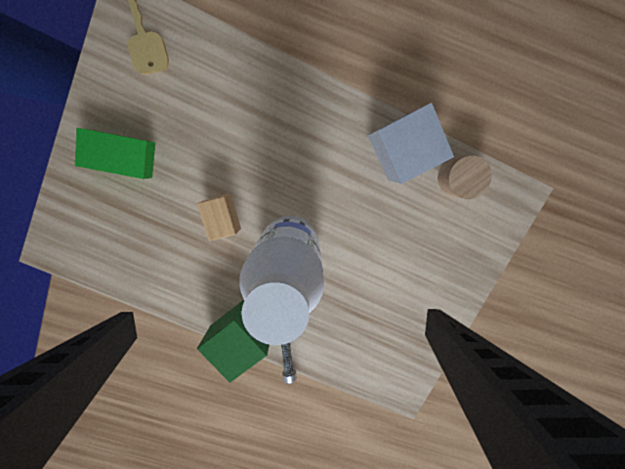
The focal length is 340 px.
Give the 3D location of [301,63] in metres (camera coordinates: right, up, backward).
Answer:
(-0.008, 0.126, -0.250)

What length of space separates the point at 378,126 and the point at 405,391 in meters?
0.234

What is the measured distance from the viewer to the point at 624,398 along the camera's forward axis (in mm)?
315

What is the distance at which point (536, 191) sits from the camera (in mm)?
272

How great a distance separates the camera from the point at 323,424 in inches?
12.45

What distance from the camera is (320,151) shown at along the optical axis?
0.864ft

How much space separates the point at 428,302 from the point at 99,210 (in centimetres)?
28.2

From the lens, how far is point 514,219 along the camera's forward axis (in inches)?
10.91

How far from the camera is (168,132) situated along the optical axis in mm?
259

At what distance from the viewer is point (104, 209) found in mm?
270

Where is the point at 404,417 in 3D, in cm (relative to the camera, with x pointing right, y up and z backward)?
(8.6, -17.1, -31.6)

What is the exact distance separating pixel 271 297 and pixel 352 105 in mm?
172

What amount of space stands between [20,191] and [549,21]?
1.457 metres

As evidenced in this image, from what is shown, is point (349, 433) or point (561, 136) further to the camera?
point (349, 433)

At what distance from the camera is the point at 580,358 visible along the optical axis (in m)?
0.305

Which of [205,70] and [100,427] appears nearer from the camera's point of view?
[205,70]
